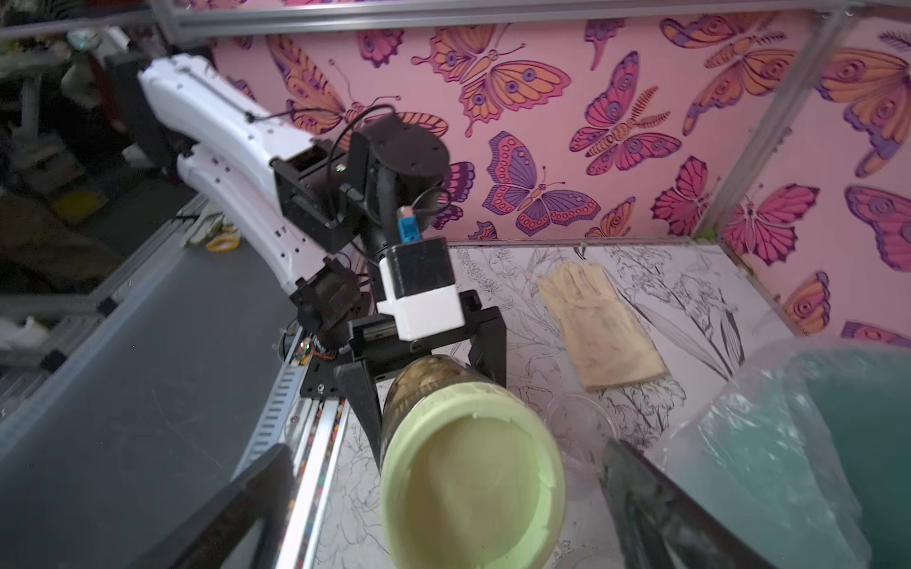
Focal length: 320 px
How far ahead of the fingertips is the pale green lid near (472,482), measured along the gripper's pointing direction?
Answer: 3.1 centimeters
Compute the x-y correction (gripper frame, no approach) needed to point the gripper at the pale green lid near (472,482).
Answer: Right 1.1 centimeters, then down 5.7 centimeters
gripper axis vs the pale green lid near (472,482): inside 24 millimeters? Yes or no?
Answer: No
